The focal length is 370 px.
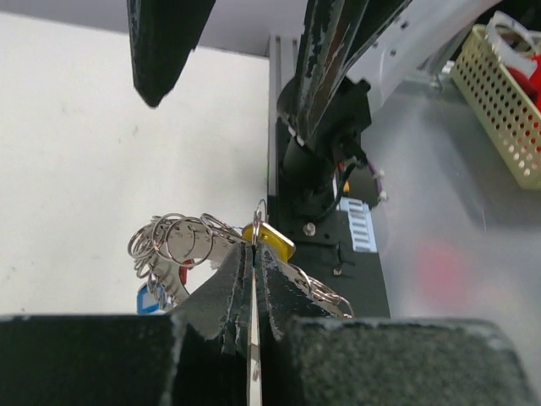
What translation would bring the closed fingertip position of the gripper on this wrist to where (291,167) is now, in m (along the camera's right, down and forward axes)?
(0.029, -0.059, 0.262)

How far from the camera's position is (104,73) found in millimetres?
492

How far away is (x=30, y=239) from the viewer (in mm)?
342

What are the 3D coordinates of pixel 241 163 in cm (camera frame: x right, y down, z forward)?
(-3.6, -4.8, 45.1)

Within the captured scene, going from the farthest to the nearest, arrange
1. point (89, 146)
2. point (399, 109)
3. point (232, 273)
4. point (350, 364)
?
point (399, 109) > point (89, 146) > point (232, 273) > point (350, 364)

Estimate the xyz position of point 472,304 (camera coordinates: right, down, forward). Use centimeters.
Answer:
(22.4, 11.3, 41.0)

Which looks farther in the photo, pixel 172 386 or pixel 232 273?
pixel 232 273

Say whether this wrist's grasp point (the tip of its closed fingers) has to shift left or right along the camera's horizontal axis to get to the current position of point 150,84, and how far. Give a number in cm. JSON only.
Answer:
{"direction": "left", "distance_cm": 3.4}

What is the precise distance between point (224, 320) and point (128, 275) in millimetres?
303

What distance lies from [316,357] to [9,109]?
0.519 metres

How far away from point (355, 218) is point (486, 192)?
0.222 m

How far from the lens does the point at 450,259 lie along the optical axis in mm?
440

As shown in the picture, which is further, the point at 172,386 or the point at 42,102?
the point at 42,102

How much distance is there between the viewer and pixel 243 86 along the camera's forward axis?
1.760ft

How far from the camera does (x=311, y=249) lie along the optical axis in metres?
0.399

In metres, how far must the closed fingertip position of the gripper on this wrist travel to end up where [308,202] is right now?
0.279

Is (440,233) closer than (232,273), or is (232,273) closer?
(232,273)

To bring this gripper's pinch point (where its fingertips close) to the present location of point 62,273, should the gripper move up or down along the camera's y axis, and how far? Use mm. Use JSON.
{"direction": "down", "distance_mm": 46}

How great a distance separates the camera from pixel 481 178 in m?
0.536

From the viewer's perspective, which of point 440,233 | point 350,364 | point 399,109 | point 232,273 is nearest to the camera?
point 350,364

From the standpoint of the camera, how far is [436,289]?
410mm

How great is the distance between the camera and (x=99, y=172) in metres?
0.401

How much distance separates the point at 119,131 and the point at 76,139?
1.94 inches

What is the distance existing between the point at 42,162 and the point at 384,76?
1.199ft

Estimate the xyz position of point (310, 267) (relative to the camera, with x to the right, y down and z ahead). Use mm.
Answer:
(42, 68, 385)

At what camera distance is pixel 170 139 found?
0.450m
